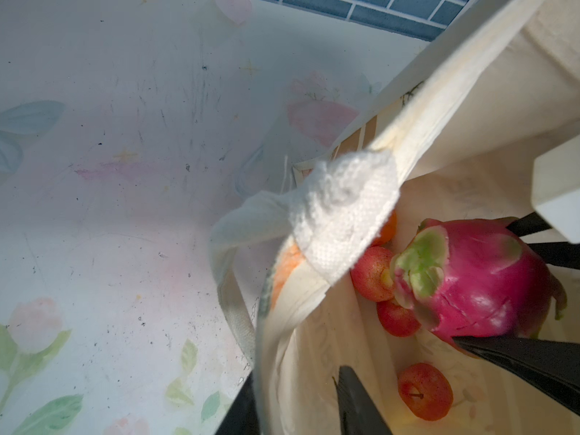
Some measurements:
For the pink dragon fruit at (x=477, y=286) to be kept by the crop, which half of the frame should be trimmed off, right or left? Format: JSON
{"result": "left"}

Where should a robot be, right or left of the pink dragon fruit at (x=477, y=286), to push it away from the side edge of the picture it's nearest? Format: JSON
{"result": "right"}

